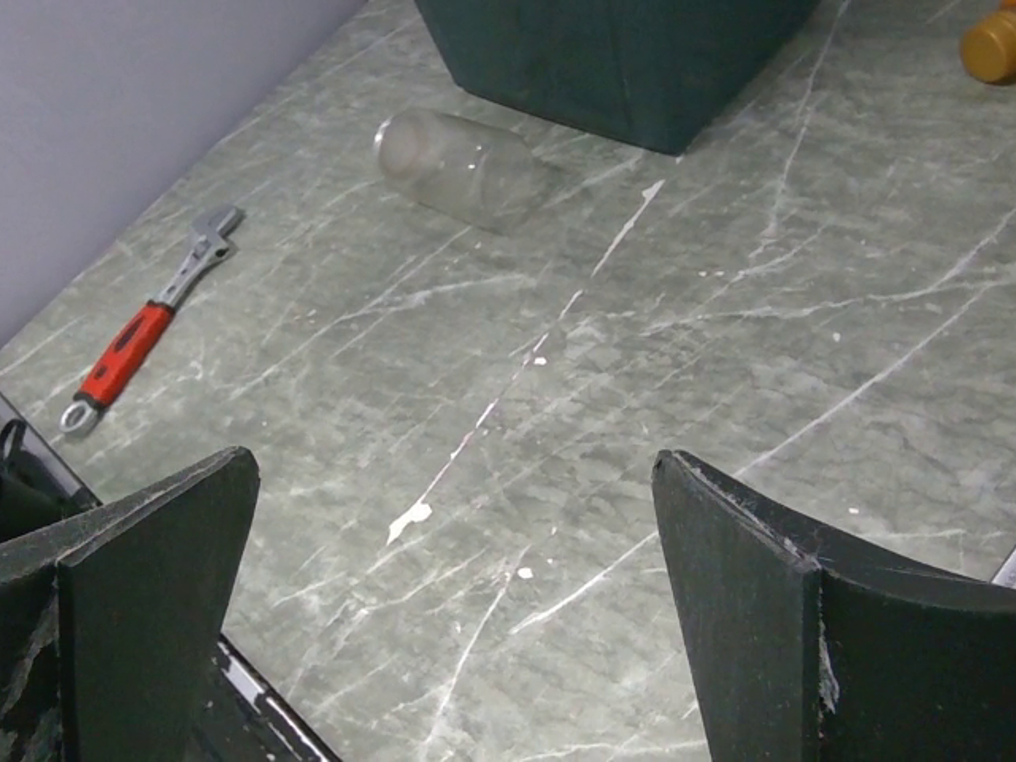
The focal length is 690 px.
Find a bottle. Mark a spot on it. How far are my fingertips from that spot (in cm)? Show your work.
Where the fingertips would meet: at (454, 464), depth ~ 14.9 cm
Bottle: at (456, 162), depth ~ 50.7 cm
Forward = object depth - fingertip depth = 50.7 - 14.9 = 35.8 cm
Right of the fingertips ~ -1.2 cm
Down from the fingertips ~ -17.7 cm
Distance = sqrt(forward**2 + right**2 + down**2) = sqrt(35.8**2 + (-1.2)**2 + (-17.7)**2) = 40.0 cm
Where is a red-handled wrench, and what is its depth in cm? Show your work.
Pixel: (213, 226)
Edge pixels: (60, 428), (236, 209)
Size in the image = sqrt((236 - 60)**2 + (428 - 209)**2) = 281 px
Real size ~ 24.8 cm
Distance = focal length * real size / size in the image = 690 * 24.8 / 281 = 60.9 cm
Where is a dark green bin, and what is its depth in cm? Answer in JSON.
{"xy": [629, 70], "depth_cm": 47.3}
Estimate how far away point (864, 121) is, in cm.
48.3
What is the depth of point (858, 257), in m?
0.424
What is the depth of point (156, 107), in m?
0.719
